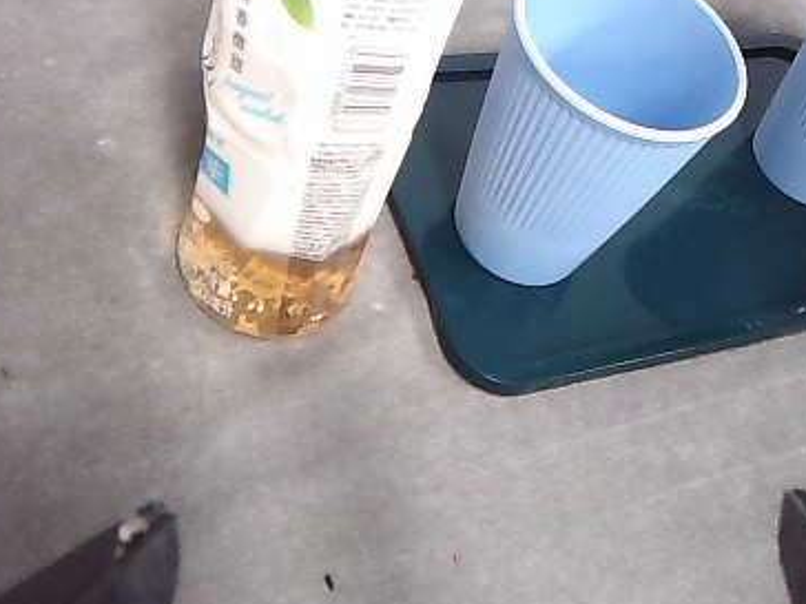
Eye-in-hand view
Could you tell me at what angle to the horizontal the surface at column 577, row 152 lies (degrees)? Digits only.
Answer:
85
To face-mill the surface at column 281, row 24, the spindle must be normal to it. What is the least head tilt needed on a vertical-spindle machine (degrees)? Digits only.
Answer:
89
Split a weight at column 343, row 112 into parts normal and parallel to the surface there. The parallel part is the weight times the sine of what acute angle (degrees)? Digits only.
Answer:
89
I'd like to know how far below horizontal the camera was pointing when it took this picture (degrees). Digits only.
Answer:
56
